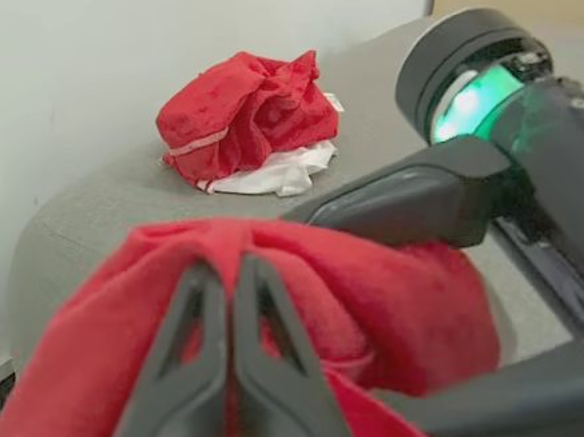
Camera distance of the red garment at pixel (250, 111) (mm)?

563mm.

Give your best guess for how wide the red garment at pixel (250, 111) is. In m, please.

0.097m.

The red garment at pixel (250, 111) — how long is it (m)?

0.154m.

